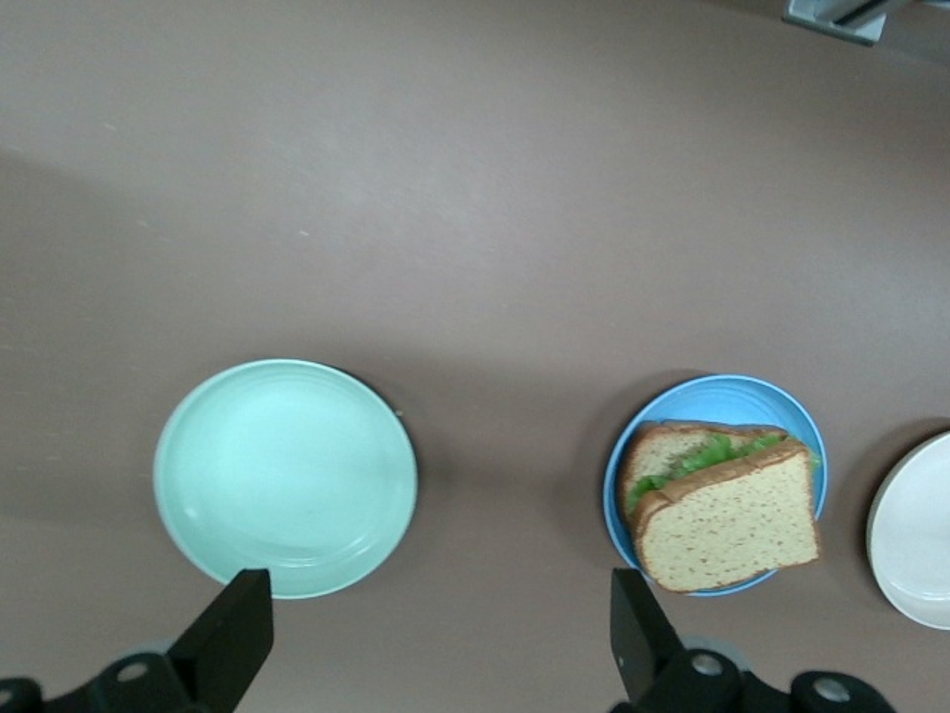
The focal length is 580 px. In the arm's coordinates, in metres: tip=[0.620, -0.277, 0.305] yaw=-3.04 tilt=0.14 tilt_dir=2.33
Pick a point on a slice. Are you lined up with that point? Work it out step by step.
Slice: pixel (728, 523)
Going straight down, the gripper lands at: (434, 363)
Offset right in the image ≈ 0.224 m
Offset up in the image ≈ -0.123 m
Image right, in the arm's axes = (cos(yaw), sin(yaw)) = (cos(-3.04), sin(-3.04)) = (-0.995, -0.101)
Image up, in the arm's axes = (-sin(yaw), cos(yaw)) = (0.101, -0.995)
Move = offset right × image right + offset up × image up = 0.224 × (-0.995, -0.101) + (-0.123) × (0.101, -0.995) = (-0.235, 0.100) m
Target = tip + move = (0.620, -0.277) + (-0.235, 0.100) = (0.385, -0.177) m
Distance to move = √((-0.235)² + 0.100²) = 0.255 m
Lined up (within 0.02 m)? 0.255 ≥ 0.02, so no
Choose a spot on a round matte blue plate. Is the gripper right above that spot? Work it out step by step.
Round matte blue plate: pixel (285, 464)
Going straight down, the gripper lands at: (434, 363)
Offset right in the image ≈ -0.125 m
Offset up in the image ≈ -0.078 m
Image right, in the arm's axes = (cos(yaw), sin(yaw)) = (cos(-3.04), sin(-3.04)) = (-0.995, -0.101)
Image up, in the arm's axes = (-sin(yaw), cos(yaw)) = (0.101, -0.995)
Move = offset right × image right + offset up × image up = -0.125 × (-0.995, -0.101) + (-0.078) × (0.101, -0.995) = (0.116, 0.090) m
Target = tip + move = (0.620, -0.277) + (0.116, 0.090) = (0.736, -0.187) m
Distance to move = √(0.116² + 0.090²) = 0.147 m
Lined up (within 0.02 m)? 0.147 ≥ 0.02, so no
